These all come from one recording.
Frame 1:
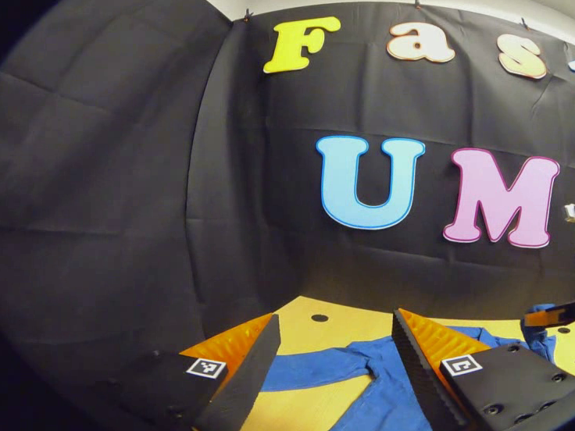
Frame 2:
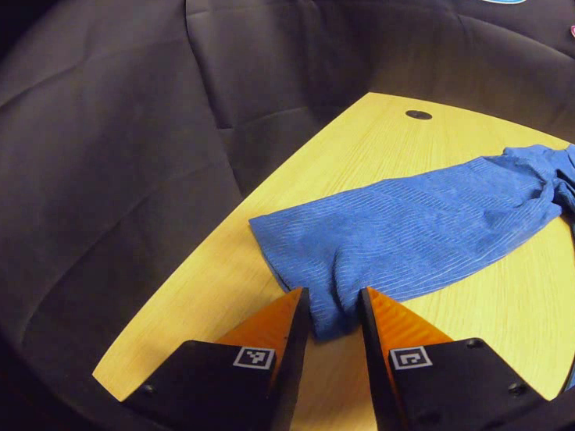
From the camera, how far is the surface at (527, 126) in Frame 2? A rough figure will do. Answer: 361 mm
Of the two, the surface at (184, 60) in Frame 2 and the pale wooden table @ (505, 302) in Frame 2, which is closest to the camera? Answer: the pale wooden table @ (505, 302) in Frame 2
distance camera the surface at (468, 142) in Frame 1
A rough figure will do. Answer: 552 mm
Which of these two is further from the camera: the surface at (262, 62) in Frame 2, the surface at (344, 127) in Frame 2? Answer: the surface at (262, 62) in Frame 2
